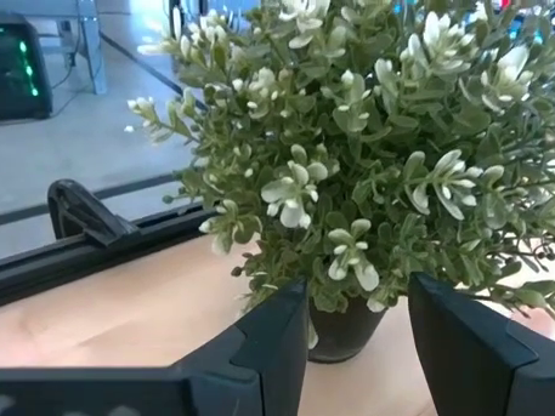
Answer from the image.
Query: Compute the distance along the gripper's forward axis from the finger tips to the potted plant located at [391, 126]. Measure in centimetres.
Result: About 4.0 centimetres.
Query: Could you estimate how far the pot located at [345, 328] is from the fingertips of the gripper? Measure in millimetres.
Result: Something like 118 millimetres.
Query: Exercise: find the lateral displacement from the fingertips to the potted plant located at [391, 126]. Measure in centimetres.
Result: My estimate is 1.4 centimetres to the right.
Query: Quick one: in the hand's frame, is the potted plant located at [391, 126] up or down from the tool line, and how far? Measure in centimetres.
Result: You'd move 4.0 centimetres up.
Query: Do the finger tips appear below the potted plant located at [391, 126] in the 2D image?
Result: Yes.
